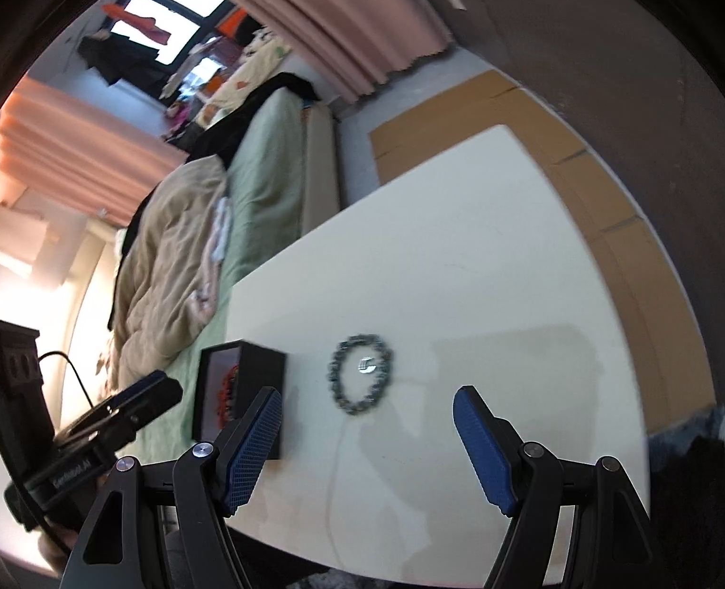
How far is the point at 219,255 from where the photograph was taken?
0.539 meters

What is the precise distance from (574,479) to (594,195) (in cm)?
76.0

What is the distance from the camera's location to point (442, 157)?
262mm

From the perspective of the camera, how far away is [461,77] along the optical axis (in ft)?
3.287

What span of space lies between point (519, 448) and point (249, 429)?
87 millimetres

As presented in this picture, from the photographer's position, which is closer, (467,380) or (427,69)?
(467,380)

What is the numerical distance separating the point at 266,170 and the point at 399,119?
0.758 metres

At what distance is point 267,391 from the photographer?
107 mm

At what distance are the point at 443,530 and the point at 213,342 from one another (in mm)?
432

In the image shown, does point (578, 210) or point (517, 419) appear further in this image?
point (578, 210)

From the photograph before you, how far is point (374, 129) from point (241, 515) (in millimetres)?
1428

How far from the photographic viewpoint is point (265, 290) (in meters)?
0.375

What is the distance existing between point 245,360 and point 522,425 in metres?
0.238

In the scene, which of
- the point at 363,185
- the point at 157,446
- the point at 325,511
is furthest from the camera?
the point at 363,185

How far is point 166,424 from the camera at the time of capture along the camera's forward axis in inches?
19.08

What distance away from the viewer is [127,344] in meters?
0.690

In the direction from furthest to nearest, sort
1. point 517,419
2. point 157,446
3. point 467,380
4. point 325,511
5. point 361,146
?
1. point 361,146
2. point 157,446
3. point 325,511
4. point 467,380
5. point 517,419

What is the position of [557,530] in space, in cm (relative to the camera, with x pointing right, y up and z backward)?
(11.3, -13.3, -9.6)

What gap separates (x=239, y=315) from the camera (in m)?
0.398

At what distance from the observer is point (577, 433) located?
117 mm

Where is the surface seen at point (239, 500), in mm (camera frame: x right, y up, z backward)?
(-37, -60, -64)

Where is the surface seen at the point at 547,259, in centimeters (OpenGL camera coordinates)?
(12.3, 2.6, -16.7)

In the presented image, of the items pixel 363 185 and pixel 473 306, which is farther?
pixel 363 185
